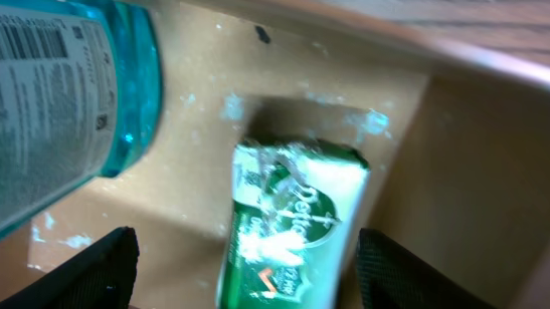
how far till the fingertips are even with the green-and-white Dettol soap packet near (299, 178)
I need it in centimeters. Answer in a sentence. In the pointing direction, the distance still to close between the jaws and the green-and-white Dettol soap packet near (299, 178) is 4.3 centimetres.
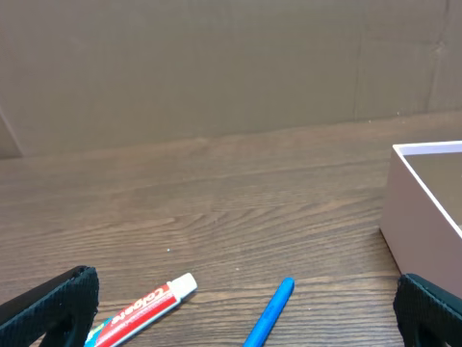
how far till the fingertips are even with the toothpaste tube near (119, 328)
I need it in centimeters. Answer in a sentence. In the pointing direction, the distance still to close between the jaws and the toothpaste tube near (119, 328) is 10.5 centimetres.
